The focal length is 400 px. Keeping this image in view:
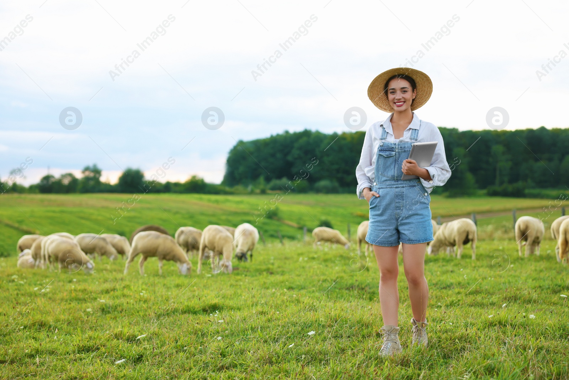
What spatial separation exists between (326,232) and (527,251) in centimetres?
1141

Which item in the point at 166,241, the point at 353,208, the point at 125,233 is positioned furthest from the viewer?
the point at 353,208

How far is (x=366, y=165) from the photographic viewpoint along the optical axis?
13.1ft

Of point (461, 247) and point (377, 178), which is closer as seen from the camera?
point (377, 178)

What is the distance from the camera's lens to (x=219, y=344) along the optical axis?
4.19 metres

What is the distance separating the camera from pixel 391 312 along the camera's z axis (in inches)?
148

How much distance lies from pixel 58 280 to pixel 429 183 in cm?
944

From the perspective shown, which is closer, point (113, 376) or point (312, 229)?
point (113, 376)

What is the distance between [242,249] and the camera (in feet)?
45.1

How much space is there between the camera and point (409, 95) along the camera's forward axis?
153 inches

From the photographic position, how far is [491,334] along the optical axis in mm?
4055

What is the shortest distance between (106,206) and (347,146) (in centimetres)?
3186

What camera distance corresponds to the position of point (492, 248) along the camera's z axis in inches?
562

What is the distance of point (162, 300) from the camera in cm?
660

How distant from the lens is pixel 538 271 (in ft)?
28.7

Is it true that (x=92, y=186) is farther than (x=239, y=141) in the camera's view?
No

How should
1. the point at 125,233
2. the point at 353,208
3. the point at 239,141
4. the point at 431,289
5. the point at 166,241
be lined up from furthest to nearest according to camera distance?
the point at 239,141, the point at 353,208, the point at 125,233, the point at 166,241, the point at 431,289

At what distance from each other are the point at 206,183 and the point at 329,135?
2194 centimetres

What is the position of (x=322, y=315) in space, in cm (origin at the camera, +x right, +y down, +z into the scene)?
(48, 159, 501)

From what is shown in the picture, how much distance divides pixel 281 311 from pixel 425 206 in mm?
2685

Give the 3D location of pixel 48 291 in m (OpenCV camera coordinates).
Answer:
(-4.77, 2.04, 7.98)

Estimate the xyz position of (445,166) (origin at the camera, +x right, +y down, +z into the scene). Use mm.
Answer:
(1492, -218, 3674)

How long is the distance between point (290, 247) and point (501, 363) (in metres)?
18.3
